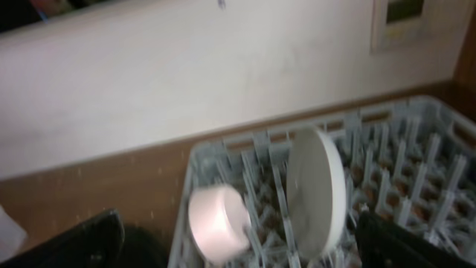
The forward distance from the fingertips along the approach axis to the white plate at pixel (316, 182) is 21 cm.
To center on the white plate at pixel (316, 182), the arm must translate right.
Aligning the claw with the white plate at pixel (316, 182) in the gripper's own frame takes 11 cm to the right and 13 cm down.
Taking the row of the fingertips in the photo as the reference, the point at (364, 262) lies below it.
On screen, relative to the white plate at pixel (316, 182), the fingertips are lower.
